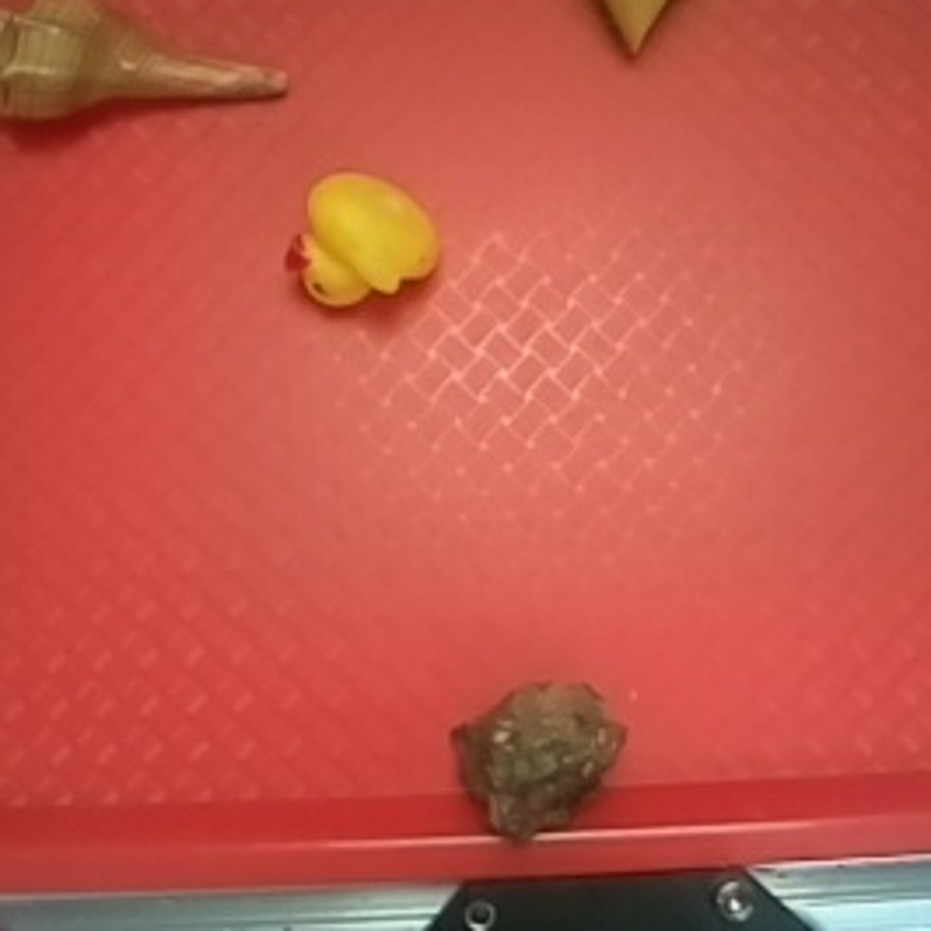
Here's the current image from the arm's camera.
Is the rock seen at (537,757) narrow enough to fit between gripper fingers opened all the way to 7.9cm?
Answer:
yes
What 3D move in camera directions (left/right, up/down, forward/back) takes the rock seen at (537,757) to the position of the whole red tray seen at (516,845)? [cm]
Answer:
left: 0.5cm, down: 2.2cm, forward: 1.2cm
